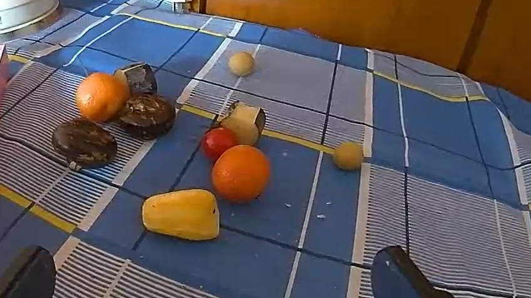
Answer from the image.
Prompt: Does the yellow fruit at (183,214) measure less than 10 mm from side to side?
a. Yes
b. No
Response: b. No

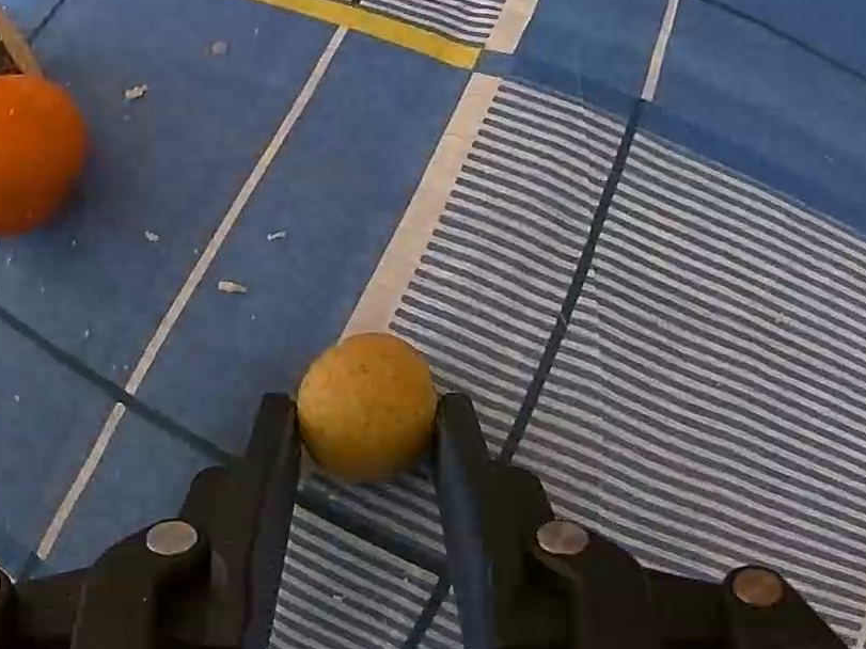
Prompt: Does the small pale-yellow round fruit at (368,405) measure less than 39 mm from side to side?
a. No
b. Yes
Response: b. Yes

